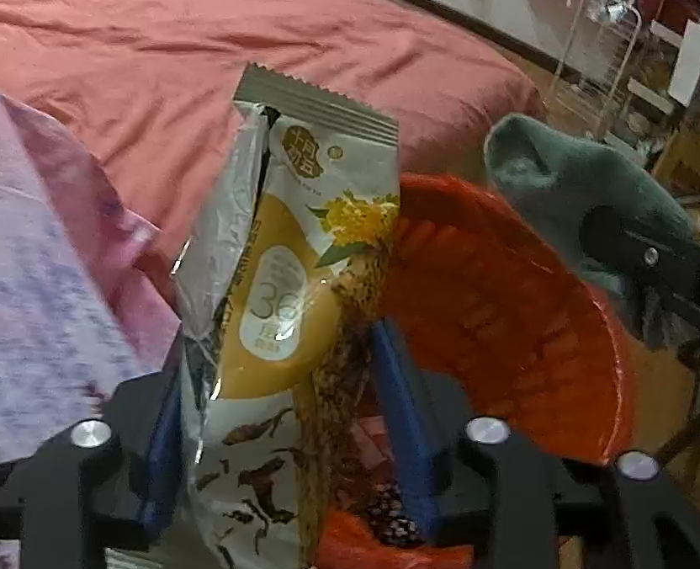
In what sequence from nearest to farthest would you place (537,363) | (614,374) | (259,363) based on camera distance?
(259,363), (614,374), (537,363)

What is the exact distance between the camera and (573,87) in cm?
203.2

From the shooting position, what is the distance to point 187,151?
2.340 ft

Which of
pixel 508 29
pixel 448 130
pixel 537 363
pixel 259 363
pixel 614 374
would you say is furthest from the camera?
pixel 508 29

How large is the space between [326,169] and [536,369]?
29.1 cm

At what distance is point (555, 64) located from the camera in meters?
2.135

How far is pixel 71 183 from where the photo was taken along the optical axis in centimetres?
45.3

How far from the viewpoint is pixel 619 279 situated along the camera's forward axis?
0.461 ft

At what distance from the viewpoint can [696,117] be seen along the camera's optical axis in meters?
1.460

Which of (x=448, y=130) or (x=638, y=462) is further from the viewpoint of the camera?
(x=448, y=130)

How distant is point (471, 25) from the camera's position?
7.663 feet

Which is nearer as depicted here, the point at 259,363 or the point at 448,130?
the point at 259,363

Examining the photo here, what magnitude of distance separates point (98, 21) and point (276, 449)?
4.105 feet

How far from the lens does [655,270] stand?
127 mm

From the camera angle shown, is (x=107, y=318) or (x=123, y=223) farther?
(x=123, y=223)

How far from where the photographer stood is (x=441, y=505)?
2.80 inches

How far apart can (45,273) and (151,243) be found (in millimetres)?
335

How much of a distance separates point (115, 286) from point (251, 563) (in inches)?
20.01

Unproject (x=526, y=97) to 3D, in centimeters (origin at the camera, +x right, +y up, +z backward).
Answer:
(41.5, 41.4, -108.6)

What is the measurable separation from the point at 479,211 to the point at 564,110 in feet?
6.286

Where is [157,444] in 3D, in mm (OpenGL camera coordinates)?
(-30, -27, -78)

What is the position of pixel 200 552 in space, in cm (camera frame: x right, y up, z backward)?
(-2.5, -5.0, -8.3)

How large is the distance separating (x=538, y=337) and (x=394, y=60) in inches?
31.70
